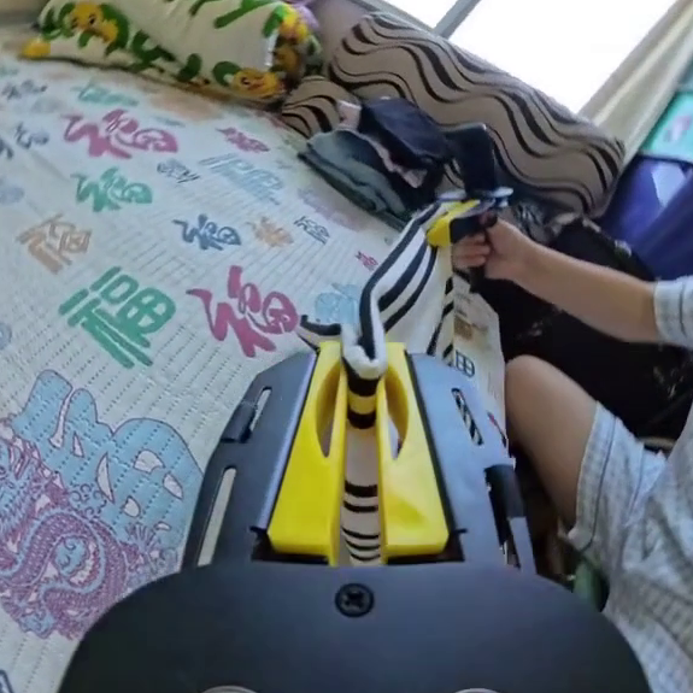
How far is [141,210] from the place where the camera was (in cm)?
34.6

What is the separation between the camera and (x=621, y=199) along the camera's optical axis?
0.750 metres

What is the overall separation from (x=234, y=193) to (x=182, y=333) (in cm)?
29.2

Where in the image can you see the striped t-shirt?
(406, 288)

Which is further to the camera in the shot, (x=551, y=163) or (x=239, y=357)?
(x=551, y=163)

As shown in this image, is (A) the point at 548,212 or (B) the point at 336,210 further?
(A) the point at 548,212

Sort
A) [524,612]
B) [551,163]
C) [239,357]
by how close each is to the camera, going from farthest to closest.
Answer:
[551,163]
[239,357]
[524,612]

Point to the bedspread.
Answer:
[21, 251]

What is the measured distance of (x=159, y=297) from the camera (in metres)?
0.297

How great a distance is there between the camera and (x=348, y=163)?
72.4cm

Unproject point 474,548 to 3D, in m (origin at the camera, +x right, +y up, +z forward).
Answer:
(0.025, -0.041, 0.058)

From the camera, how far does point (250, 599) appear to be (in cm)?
4.7

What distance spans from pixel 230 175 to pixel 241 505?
0.576 meters

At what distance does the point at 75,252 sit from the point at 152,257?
0.083m

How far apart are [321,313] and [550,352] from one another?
66.7 cm

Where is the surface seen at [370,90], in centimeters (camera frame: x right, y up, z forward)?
(6.6, 77.1, 84.5)

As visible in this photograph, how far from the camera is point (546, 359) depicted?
782 mm

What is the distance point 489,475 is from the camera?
74mm

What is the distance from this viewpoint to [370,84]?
2.746 feet
